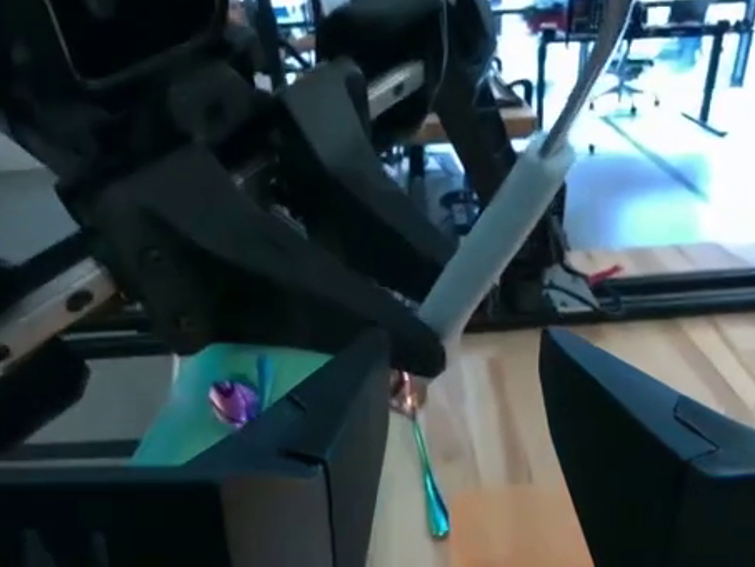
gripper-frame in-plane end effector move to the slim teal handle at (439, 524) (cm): left: 0.2; down: 27.9
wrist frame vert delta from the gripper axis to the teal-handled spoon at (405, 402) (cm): down: 26.1
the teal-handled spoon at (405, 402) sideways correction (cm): left: 3.2
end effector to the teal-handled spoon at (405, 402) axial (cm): 35.9
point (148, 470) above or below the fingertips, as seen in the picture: below
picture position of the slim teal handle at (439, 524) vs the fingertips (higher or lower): lower
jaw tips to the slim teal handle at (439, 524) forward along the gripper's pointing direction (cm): 22.5
